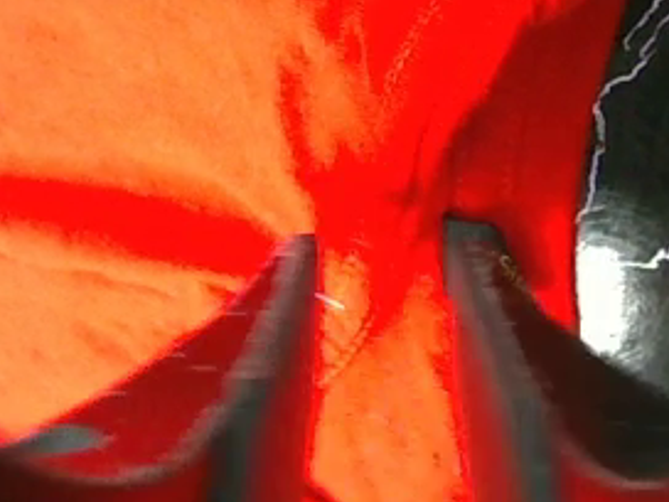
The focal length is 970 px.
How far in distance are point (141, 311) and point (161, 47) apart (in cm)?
5.7

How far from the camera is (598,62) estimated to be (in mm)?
149

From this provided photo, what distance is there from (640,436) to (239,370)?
0.038 metres

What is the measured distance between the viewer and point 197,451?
7.3cm

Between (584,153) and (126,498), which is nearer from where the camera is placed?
(126,498)

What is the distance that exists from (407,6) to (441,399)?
75mm

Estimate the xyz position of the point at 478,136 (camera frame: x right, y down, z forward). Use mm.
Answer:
(22, -18, 146)

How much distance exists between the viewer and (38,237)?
0.193m

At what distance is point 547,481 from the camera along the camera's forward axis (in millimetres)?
64

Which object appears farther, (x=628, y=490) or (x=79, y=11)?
(x=79, y=11)

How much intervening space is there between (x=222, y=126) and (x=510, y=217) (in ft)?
0.168

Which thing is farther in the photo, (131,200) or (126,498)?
(131,200)

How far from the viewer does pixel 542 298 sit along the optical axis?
6.47 inches

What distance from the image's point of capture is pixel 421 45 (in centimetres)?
13.1

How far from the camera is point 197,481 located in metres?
0.063

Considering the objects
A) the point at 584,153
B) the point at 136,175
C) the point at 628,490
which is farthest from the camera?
the point at 136,175

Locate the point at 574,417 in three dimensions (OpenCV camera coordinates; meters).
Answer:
(0.020, 0.014, 0.082)

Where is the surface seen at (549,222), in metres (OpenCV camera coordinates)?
(0.036, -0.005, 0.159)

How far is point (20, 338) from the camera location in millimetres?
214

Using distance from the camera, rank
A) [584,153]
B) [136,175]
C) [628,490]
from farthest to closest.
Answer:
[136,175] > [584,153] > [628,490]

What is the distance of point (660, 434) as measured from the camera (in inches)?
2.99
